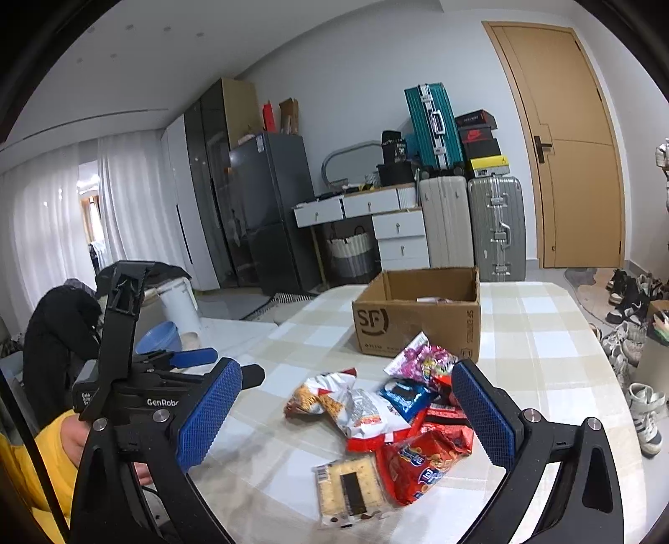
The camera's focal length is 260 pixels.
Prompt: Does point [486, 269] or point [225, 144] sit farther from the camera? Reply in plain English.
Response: Point [225, 144] lies farther out.

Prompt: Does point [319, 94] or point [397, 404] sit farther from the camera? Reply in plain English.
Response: Point [319, 94] lies farther out.

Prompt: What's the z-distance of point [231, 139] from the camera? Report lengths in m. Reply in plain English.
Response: Approximately 2.22 metres.

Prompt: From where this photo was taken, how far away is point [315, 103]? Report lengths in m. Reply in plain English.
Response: Approximately 2.19 metres.

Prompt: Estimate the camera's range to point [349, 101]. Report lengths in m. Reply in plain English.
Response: It's 2.04 metres away.

